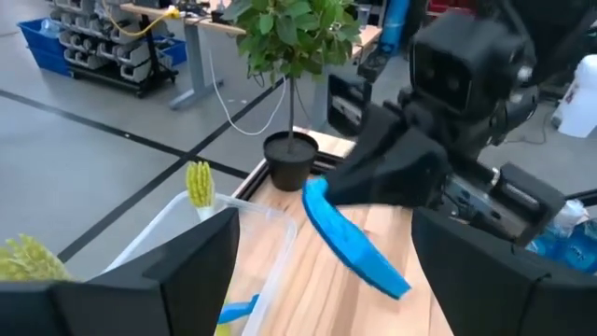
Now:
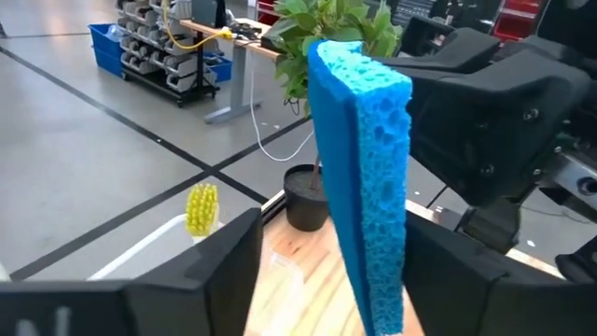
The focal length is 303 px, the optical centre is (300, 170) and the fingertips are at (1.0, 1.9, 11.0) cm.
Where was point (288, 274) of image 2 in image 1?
[283, 227]
